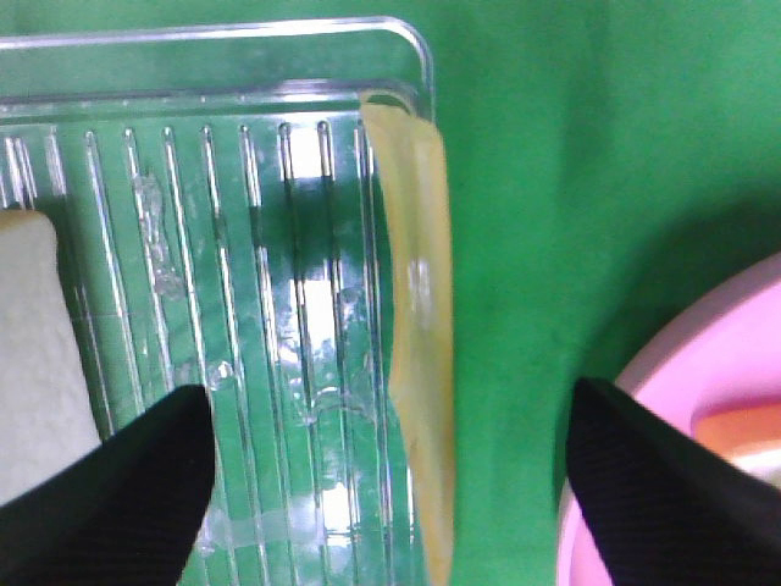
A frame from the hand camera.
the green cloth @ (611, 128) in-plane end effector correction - 6.2 cm right; 4.9 cm up.
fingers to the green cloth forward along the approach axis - 6.6 cm.
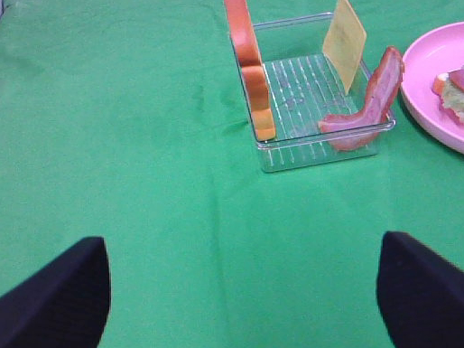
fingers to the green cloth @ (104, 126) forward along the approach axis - 38.2 cm.
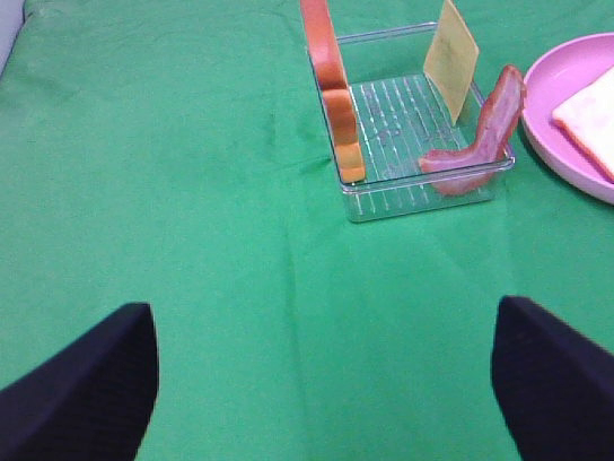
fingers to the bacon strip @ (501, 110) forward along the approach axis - 31.7 cm.
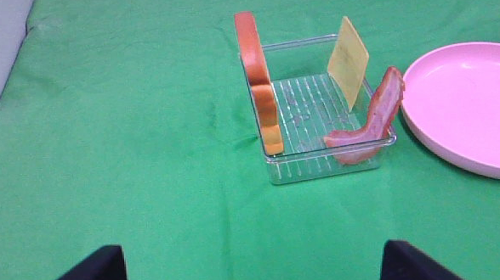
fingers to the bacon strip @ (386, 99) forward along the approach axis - 31.7 cm.
